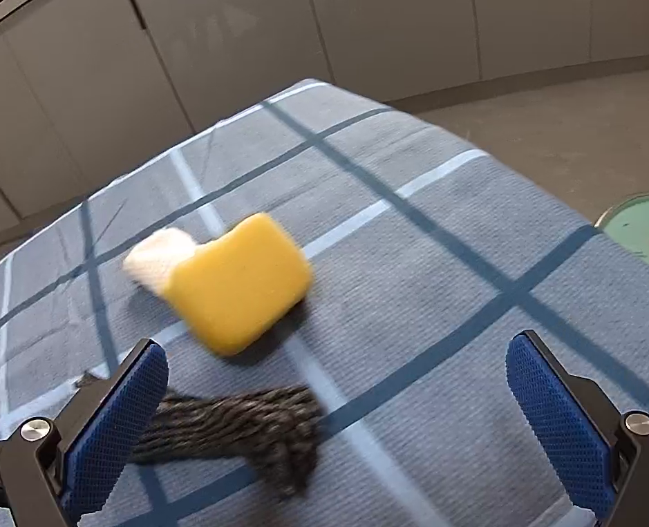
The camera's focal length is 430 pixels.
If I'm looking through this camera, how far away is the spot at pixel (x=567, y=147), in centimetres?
97.4 cm
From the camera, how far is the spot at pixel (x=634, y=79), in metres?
1.081 m
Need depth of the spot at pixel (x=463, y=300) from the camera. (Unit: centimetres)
21.7 cm
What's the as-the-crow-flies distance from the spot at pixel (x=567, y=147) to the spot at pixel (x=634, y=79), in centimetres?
53.7 cm
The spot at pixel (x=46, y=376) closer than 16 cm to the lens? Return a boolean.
false
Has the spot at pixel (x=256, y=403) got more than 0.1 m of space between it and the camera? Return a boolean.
true
